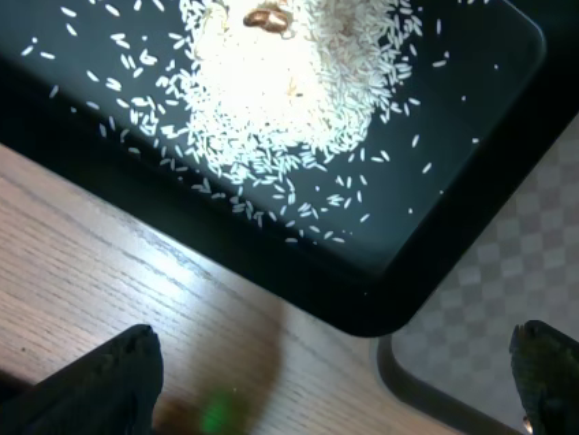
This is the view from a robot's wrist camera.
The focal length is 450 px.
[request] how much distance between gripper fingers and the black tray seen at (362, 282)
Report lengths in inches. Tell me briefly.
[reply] Roughly 6 in.
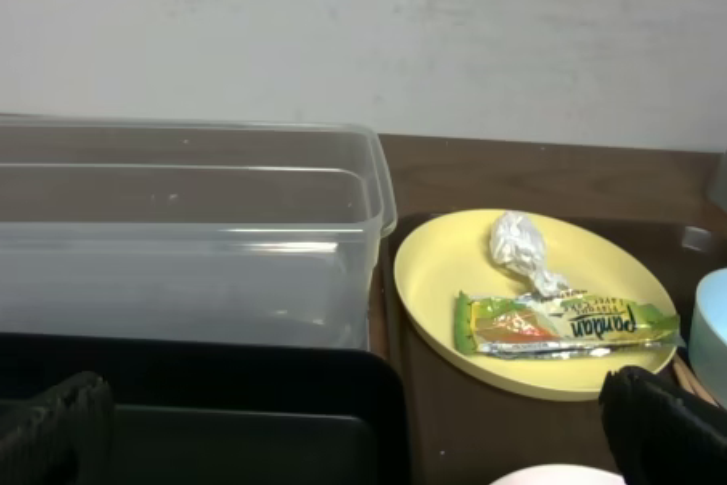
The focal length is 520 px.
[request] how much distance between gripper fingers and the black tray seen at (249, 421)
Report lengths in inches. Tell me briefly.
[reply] Roughly 8 in.
